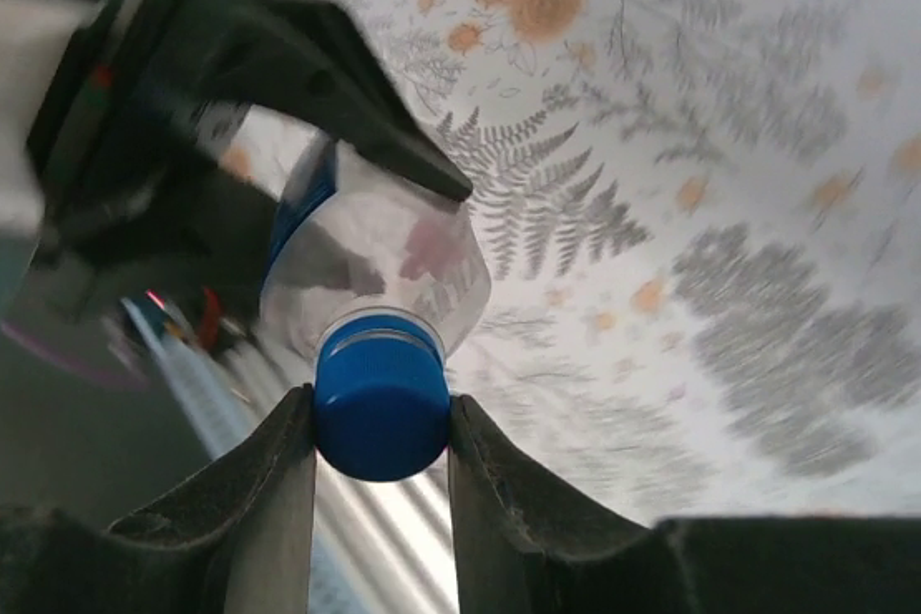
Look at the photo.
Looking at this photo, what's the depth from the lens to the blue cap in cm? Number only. 13.3
